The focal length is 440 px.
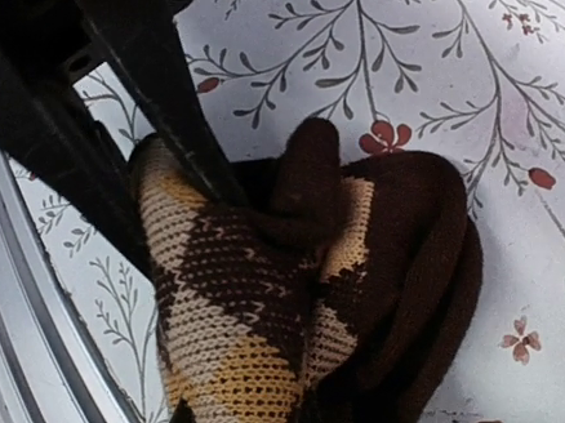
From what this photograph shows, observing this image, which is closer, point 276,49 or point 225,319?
point 225,319

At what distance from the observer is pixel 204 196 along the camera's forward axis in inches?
3.64

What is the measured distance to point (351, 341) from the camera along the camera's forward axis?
0.091 metres

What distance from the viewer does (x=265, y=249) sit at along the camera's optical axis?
86mm

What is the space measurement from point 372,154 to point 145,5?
0.262 feet

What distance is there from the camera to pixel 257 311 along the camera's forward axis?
0.253ft

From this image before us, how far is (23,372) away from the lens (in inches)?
6.19

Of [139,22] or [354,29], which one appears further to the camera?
[354,29]

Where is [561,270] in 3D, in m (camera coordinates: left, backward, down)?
(-0.074, -0.101, 0.017)

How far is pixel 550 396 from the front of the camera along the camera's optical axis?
92mm

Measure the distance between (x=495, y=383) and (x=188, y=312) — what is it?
7.9cm

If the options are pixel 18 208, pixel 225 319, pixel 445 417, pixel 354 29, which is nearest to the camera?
pixel 225 319

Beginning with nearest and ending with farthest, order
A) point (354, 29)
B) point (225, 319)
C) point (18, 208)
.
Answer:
point (225, 319)
point (354, 29)
point (18, 208)

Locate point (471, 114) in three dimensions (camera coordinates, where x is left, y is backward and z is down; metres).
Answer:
(-0.058, -0.123, -0.029)

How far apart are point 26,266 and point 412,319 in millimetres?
167

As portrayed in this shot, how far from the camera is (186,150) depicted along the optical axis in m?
0.090

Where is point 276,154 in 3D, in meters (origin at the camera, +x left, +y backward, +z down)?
(0.002, -0.145, -0.019)

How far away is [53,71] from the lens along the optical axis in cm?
10.7

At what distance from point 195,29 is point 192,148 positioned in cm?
11.7

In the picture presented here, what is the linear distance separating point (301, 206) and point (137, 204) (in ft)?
0.121

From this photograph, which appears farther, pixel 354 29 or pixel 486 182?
pixel 354 29

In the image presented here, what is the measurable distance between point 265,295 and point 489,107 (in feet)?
0.300

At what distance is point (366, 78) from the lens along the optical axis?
14.1 centimetres
